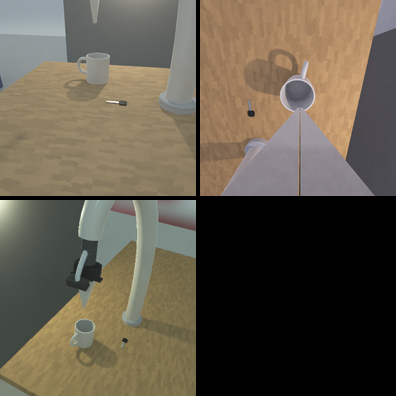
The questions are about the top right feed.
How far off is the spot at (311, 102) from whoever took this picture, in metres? about 0.223 metres
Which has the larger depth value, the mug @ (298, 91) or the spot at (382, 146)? the spot at (382, 146)
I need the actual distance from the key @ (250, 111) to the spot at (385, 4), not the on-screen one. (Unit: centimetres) about 109.3 centimetres
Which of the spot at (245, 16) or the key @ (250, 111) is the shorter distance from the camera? the spot at (245, 16)
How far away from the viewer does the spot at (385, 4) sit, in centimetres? about 72.5 centimetres
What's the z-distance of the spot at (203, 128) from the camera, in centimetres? about 34.5 centimetres
